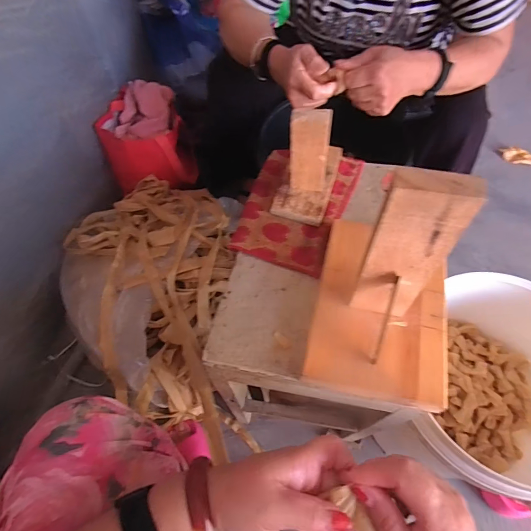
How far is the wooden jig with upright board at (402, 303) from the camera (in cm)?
31.7
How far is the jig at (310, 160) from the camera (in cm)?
45.6
